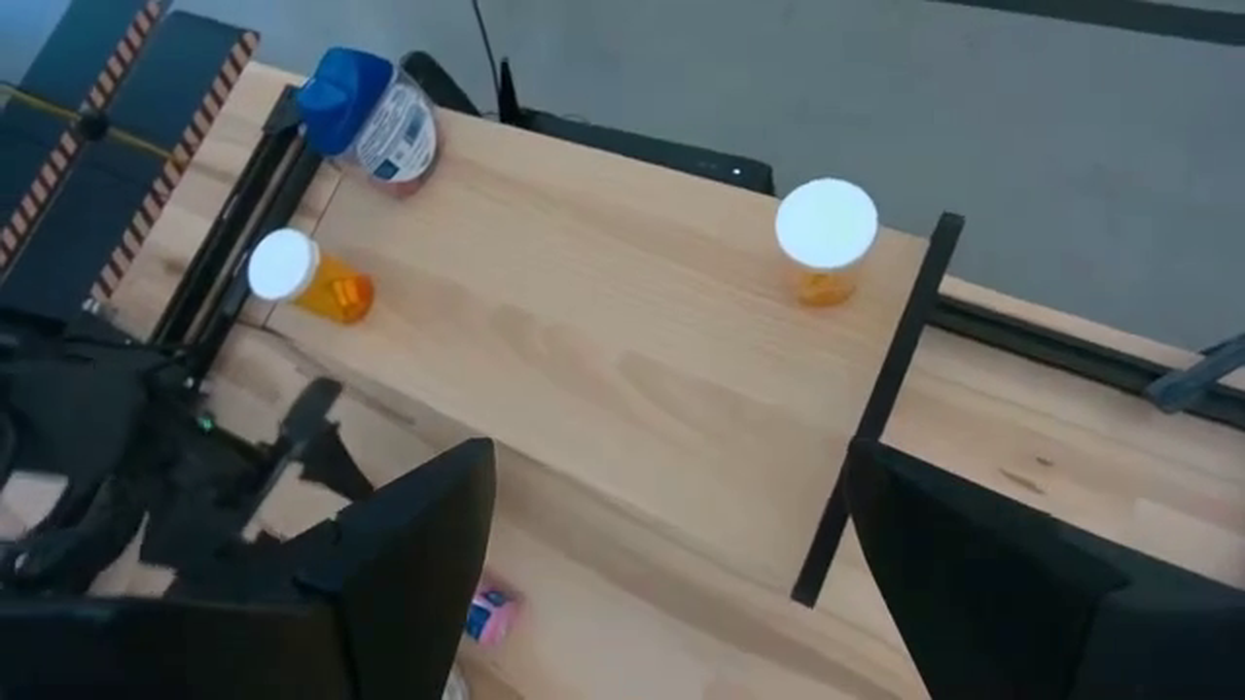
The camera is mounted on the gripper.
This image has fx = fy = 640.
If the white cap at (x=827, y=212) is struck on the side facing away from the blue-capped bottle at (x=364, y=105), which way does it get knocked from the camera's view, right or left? left
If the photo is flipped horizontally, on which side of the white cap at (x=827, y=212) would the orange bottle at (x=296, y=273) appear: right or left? right
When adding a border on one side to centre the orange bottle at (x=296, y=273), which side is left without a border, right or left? right
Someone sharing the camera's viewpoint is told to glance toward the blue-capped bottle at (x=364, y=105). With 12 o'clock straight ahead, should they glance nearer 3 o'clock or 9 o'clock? 9 o'clock
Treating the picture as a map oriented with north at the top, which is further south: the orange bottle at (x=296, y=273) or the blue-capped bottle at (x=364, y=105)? the orange bottle
